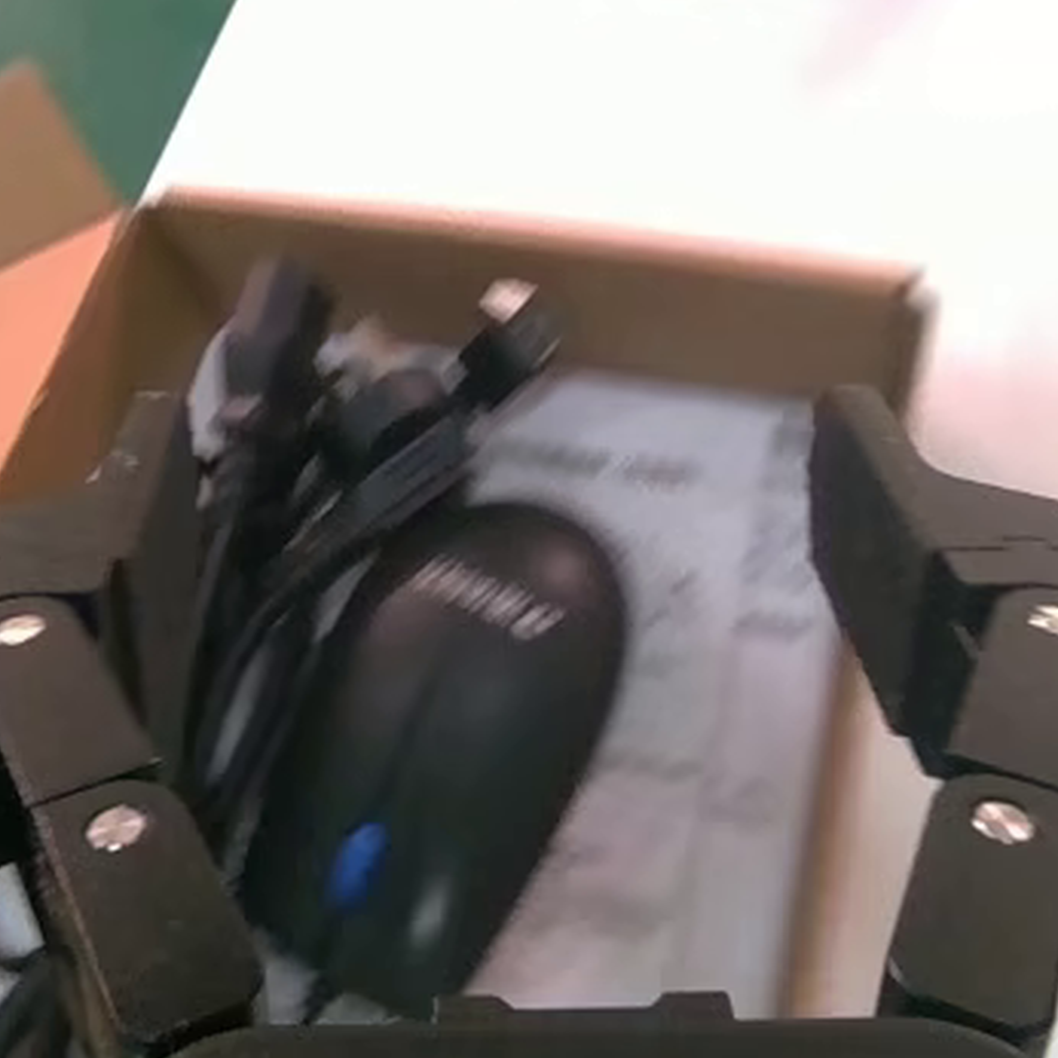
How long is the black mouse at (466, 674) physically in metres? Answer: 0.098 metres
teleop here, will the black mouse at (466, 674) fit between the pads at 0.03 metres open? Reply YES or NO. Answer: NO
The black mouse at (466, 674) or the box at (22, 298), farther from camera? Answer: The box
